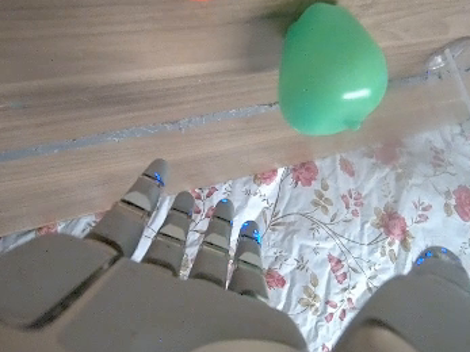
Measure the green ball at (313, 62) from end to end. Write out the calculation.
True size ≈ 7.5 cm
Opposite edges: (284, 33), (367, 116)
Size in pixels = √((367 − 284)² + (116 − 33)²) = 117 px
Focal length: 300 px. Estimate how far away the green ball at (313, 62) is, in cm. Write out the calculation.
Distance from the camera = focal length × true size / size in pixels = 300 × 7.5 / 117 = 19.2 cm
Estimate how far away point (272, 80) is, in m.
0.27
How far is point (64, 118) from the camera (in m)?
0.23
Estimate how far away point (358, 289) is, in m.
0.57
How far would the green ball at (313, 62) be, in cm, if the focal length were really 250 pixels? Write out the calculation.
Distance from the camera = focal length × true size / size in pixels = 250 × 7.5 / 117 = 16.0 cm
